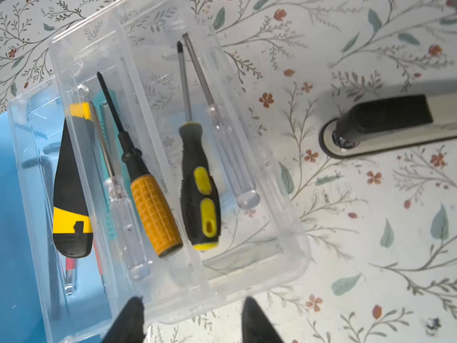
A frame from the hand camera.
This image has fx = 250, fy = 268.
left or right from the fingertips to the screwdriver at pixel column 151, row 204: left
the screwdriver at pixel column 151, row 204 depth along approach from fingertips: 85 millimeters
